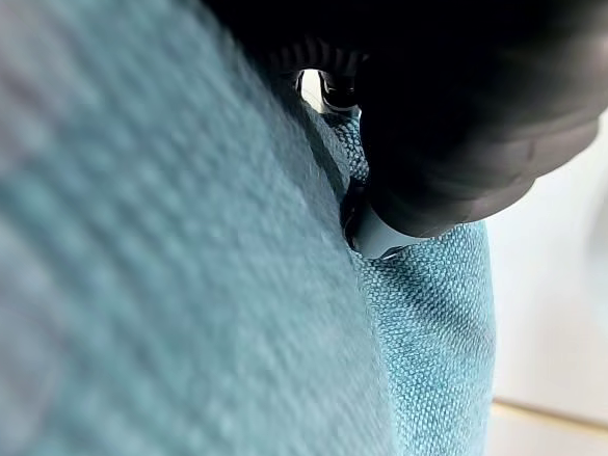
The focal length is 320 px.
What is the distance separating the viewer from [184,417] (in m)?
0.043

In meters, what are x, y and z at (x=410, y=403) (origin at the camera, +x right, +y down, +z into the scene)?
(0.033, 0.055, 0.099)

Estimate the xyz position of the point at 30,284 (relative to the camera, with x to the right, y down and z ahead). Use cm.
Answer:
(-3.2, 0.7, 3.9)

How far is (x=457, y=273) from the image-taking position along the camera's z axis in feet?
0.385

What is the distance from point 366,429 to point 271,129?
7.8cm

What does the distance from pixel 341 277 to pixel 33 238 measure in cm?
6.6

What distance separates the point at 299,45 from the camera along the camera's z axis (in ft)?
0.242

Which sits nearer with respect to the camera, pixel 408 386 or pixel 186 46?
pixel 186 46

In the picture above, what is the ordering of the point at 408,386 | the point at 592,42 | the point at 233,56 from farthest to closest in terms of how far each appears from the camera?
the point at 408,386, the point at 233,56, the point at 592,42

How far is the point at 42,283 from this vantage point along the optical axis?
0.039 meters

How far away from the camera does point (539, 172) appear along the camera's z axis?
57mm

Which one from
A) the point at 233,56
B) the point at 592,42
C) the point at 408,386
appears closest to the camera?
the point at 592,42

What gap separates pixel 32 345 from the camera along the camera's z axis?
0.173 feet

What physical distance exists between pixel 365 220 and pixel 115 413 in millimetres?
69

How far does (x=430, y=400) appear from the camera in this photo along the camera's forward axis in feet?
0.339

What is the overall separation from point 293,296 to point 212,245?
21 millimetres

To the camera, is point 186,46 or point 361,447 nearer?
point 186,46

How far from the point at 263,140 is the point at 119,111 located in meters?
0.027

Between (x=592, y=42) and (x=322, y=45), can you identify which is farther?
(x=322, y=45)

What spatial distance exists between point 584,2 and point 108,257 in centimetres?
6.4

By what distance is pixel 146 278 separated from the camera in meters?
0.045

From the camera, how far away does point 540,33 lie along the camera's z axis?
39mm

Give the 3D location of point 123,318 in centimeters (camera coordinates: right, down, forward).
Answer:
(-2.3, 1.2, 4.3)
